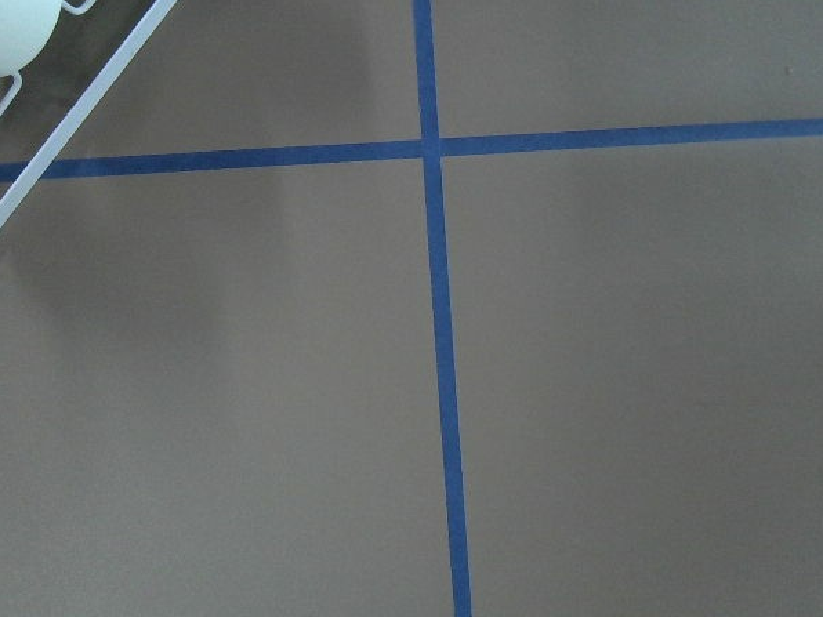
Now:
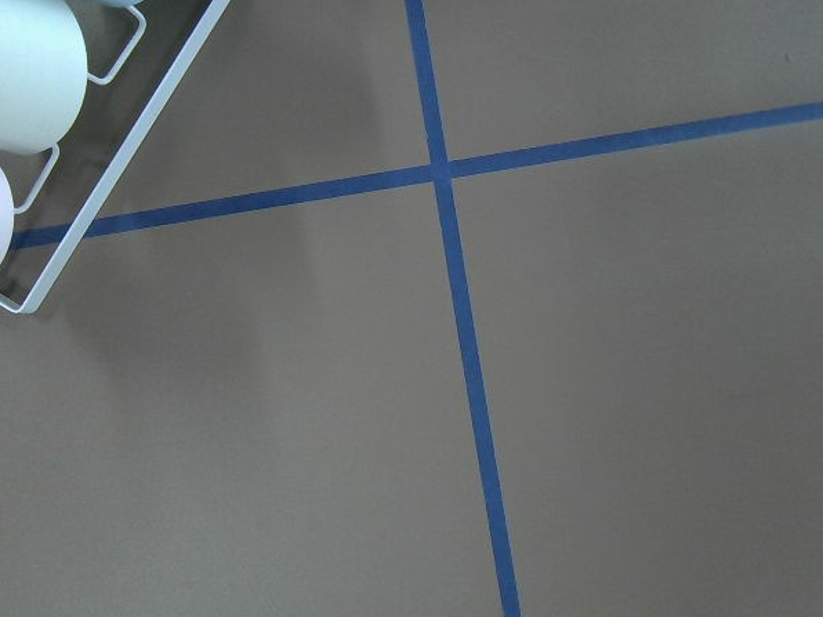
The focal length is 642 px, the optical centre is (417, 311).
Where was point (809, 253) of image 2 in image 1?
[789, 268]
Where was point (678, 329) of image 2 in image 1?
[655, 333]
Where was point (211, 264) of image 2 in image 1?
[179, 221]
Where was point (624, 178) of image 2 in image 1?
[616, 175]
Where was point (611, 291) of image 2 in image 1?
[592, 289]
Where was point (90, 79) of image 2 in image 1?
[63, 7]
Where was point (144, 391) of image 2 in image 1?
[94, 350]
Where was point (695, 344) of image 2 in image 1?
[669, 349]
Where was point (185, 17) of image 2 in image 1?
out of view
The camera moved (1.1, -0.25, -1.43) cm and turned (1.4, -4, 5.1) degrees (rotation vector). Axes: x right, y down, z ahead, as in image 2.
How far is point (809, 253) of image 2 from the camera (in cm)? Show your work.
Match in image 1: (789, 268)
Lens distortion: small
Without the rotation = (789, 268) rotated by (-1.4, 4, -5.1) degrees = (846, 246)
Parallax in x = 846 - 809 = 37 px
Pixels from centre = 846 - 417 = 429 px
Depth = (focal length × move right - pixels from centre × move ahead) / parallax = (642 × 1.1 - 429 × (-1.43)) / 37 = (706.2 - (-613.47)) / 37 = 1319.67 / 37 = 35.7 cm
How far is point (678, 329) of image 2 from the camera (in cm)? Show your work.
Match in image 1: (655, 333)
Lens distortion: small
Without the rotation = (655, 333) rotated by (-1.4, 4, -5.1) degrees = (709, 326)
Parallax in x = 709 - 678 = 31 px
Pixels from centre = 709 - 417 = 292 px
Depth = (focal length × move right - pixels from centre × move ahead) / parallax = (642 × 1.1 - 292 × (-1.43)) / 31 = (706.2 - (-417.56)) / 31 = 1123.76 / 31 = 36.3 cm
